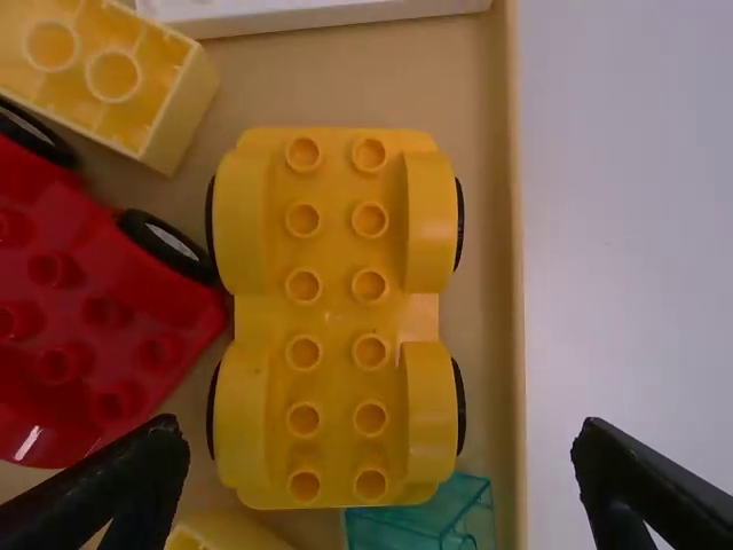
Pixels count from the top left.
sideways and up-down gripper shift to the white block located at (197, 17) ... 4.8cm left, 8.3cm up
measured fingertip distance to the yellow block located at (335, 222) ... 5.1cm
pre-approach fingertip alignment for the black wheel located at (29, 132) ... 8.3cm left, 5.8cm up
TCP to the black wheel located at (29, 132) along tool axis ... 4.0cm
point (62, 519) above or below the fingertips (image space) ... below
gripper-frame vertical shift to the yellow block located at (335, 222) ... 3.7cm up
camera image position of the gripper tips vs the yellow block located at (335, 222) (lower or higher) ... lower
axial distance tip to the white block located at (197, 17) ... 6.8cm
